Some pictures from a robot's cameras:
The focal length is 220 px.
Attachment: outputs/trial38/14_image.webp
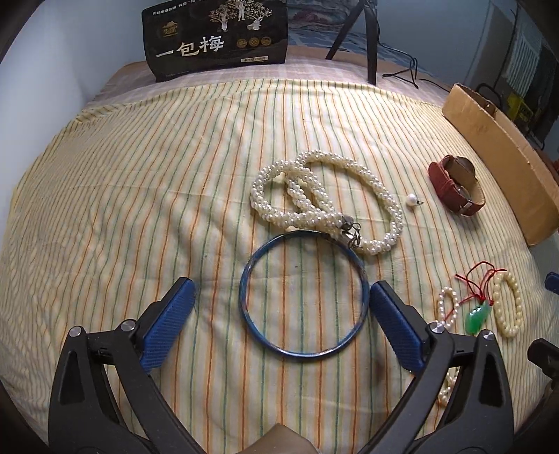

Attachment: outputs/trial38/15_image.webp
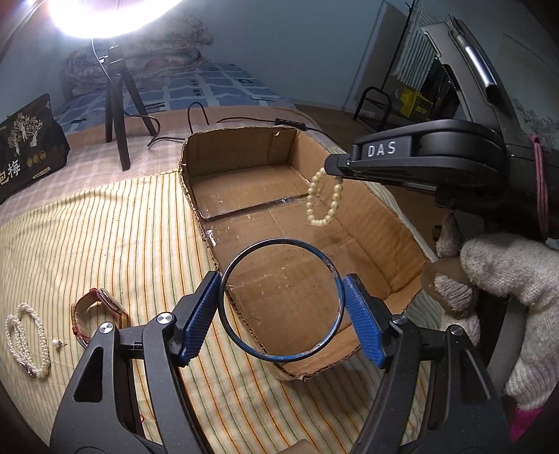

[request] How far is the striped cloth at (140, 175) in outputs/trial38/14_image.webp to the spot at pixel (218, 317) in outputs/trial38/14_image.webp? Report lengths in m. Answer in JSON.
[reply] {"answer_m": 0.125}
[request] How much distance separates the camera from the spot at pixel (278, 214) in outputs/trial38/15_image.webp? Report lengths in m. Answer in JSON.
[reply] {"answer_m": 0.247}
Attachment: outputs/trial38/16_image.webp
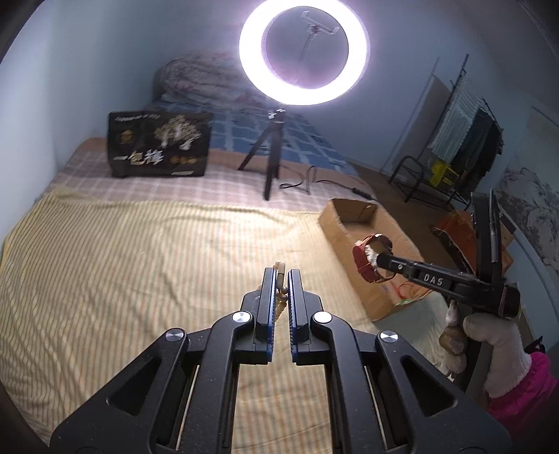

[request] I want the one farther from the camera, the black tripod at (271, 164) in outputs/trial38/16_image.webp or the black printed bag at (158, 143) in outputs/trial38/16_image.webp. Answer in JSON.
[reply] {"answer": "black tripod"}
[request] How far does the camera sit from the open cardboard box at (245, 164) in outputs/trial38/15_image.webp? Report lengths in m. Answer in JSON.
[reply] {"answer_m": 0.292}
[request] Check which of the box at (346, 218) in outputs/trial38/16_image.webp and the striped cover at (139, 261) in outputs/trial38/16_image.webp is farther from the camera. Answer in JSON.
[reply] {"answer": "box"}
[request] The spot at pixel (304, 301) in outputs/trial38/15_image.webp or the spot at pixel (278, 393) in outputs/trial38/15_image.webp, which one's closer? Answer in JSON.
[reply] {"answer": "spot at pixel (278, 393) in outputs/trial38/15_image.webp"}
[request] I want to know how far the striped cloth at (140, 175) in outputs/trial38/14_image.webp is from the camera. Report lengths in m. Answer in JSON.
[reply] {"answer_m": 0.142}
